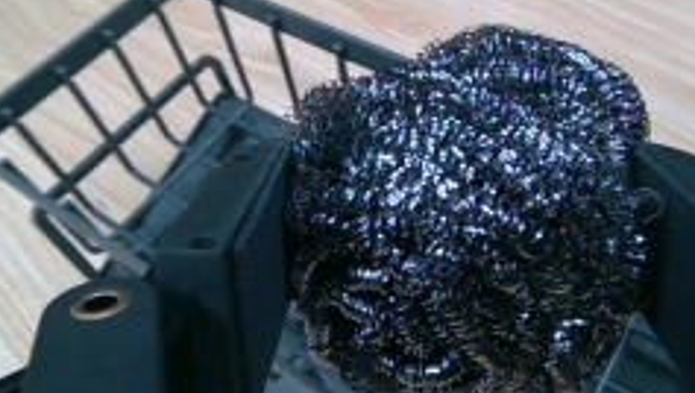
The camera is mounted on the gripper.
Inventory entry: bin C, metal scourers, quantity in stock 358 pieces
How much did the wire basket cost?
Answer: The photo can't show what the basket cost, so I can't tell.
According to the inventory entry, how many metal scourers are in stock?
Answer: 358 pieces
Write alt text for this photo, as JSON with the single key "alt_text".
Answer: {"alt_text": "A shiny, curly metal scourer between dark gripper jaws, with a black wire basket behind on a wood-look surface"}
What distance separates the dark steel-wool scourer at [473, 130] from point [288, 39]? Tell me briefly.
Answer: Best guess: 27.6 cm.
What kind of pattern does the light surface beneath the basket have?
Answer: Wood grain
Point [42, 136] and point [590, 203]: which one is nearer to the camera? Tell me briefly.
Answer: Point [590, 203] is the nearer one.
